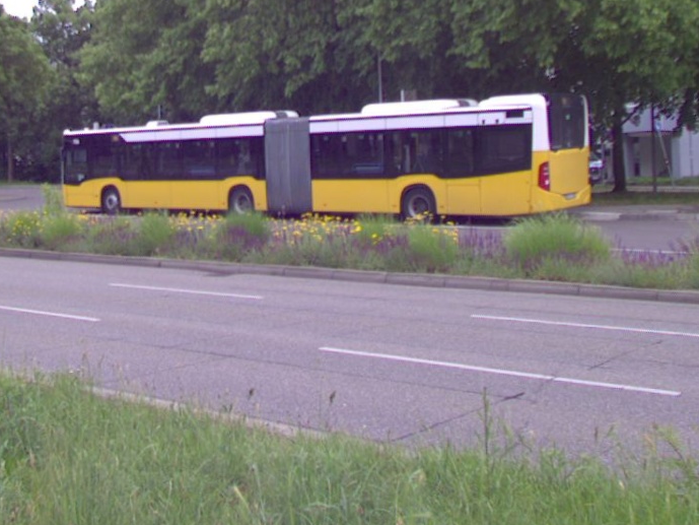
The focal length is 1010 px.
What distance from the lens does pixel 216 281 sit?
1638 centimetres

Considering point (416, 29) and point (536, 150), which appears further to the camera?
point (416, 29)

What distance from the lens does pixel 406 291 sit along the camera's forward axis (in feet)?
49.1

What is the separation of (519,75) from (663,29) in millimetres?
4260

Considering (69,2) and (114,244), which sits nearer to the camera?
(114,244)

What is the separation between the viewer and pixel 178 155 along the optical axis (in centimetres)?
3385

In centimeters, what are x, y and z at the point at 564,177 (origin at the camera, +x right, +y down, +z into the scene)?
(491, -197, 2480)

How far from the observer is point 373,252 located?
1724cm

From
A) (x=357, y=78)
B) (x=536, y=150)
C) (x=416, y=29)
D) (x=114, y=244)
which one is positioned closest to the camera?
(x=114, y=244)

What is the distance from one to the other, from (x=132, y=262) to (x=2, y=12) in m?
34.4

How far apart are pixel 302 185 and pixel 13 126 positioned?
51.5 metres

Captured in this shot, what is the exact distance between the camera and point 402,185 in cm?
2639

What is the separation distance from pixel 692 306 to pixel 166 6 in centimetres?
2803

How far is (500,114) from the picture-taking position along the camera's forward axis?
2463 cm

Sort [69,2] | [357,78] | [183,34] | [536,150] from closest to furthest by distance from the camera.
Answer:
[536,150], [357,78], [183,34], [69,2]

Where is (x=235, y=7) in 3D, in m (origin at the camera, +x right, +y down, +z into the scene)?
(-3.54, -7.76, 31.19)

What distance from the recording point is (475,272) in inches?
613

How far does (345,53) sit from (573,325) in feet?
80.2

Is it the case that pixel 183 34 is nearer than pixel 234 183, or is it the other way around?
pixel 234 183

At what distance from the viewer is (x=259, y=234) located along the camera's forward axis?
19.0 meters

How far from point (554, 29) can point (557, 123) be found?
16.0 ft

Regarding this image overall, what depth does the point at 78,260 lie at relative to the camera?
20.1 meters

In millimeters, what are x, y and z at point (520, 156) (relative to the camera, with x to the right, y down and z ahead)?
(3920, -2419, 24632)
